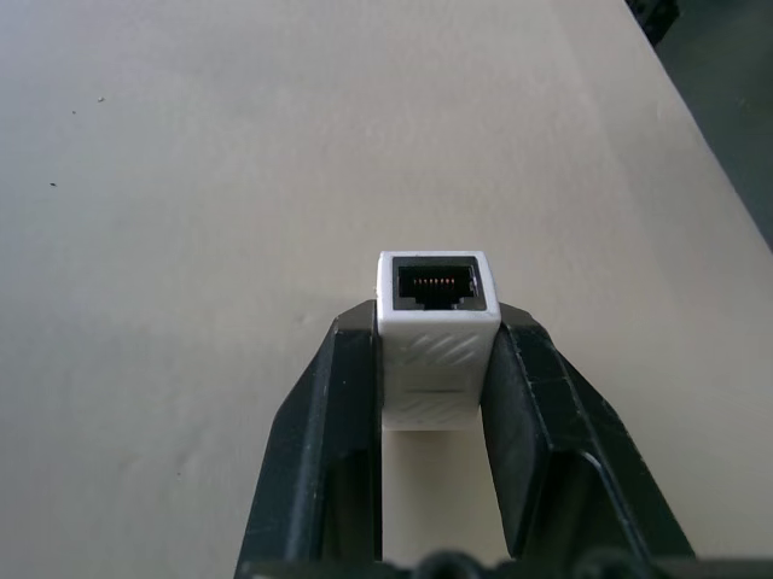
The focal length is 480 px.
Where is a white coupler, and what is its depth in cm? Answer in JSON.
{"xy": [435, 327], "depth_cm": 7.9}
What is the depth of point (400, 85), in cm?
17.3
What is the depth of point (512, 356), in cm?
7.4
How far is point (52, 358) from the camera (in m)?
0.102
